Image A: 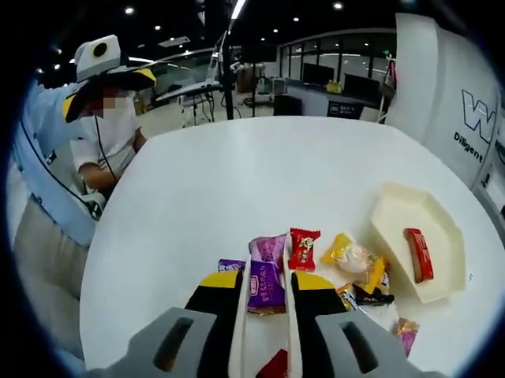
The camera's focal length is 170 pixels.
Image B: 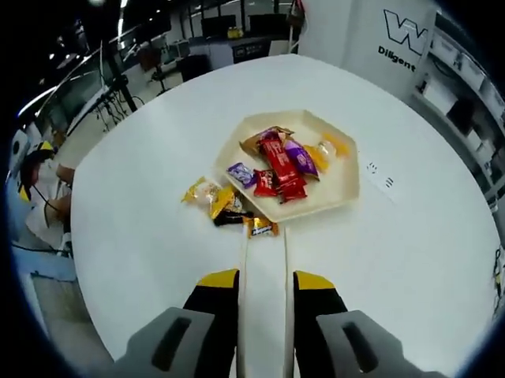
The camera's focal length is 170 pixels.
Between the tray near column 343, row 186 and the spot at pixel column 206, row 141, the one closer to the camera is the tray near column 343, row 186.
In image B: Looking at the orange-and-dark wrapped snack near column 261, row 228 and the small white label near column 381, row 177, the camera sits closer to the orange-and-dark wrapped snack.
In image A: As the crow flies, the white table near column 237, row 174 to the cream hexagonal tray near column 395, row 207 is 26 cm.
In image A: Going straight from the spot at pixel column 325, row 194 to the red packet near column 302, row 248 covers 11 cm.
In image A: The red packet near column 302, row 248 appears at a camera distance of 15 cm.
